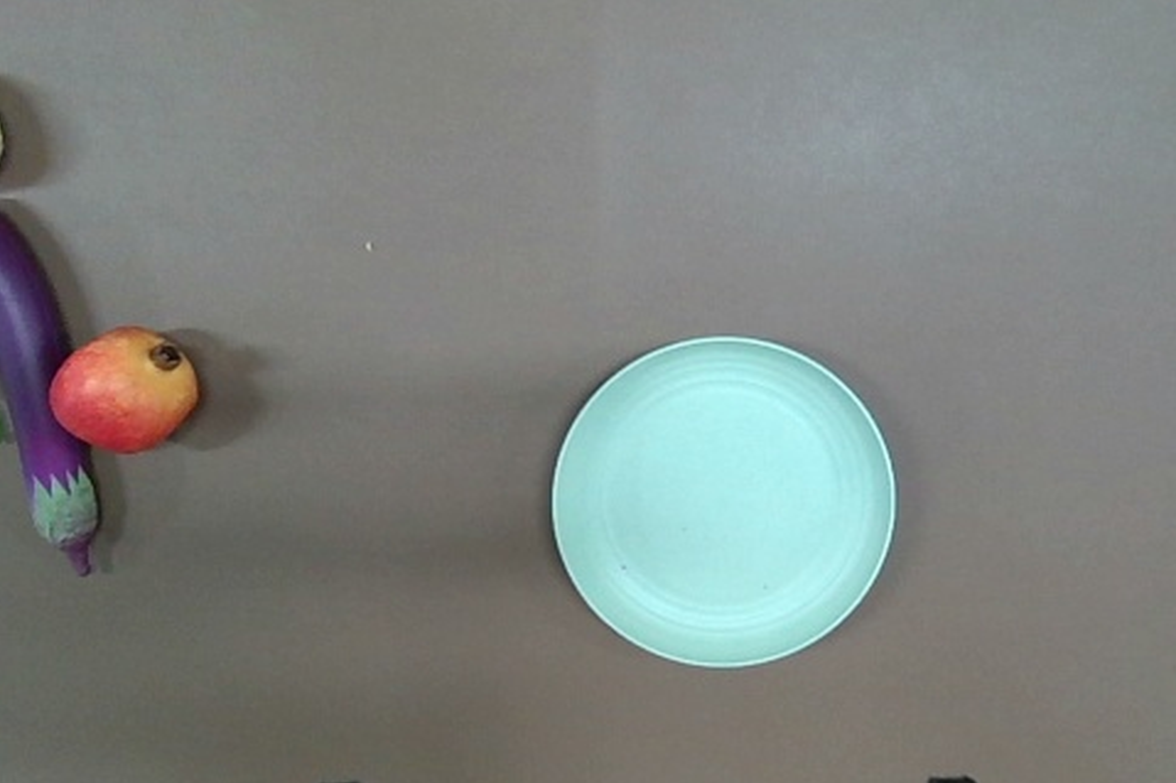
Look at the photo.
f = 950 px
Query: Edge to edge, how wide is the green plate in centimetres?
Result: 22.5 centimetres.
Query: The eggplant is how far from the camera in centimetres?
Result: 58.4 centimetres.
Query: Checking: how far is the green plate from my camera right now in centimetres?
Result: 63.8 centimetres.
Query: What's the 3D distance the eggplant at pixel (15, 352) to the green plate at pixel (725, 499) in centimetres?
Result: 45.4 centimetres.
